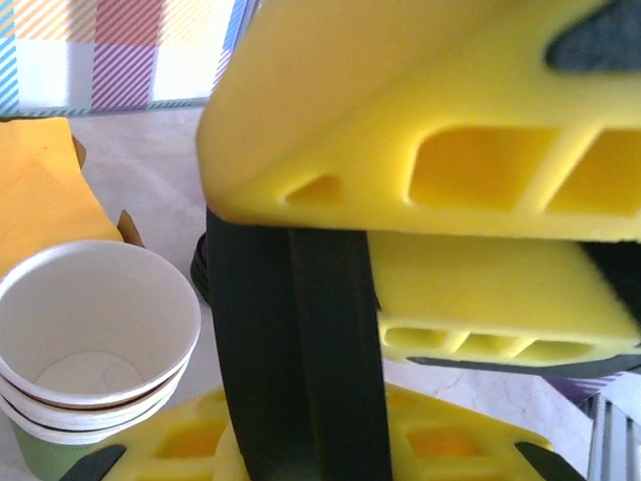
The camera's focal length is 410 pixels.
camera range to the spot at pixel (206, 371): 34 centimeters
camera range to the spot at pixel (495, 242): 7 centimeters
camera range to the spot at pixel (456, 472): 6 centimeters
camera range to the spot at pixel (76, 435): 17 centimeters
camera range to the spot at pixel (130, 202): 45 centimeters
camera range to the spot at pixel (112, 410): 17 centimeters
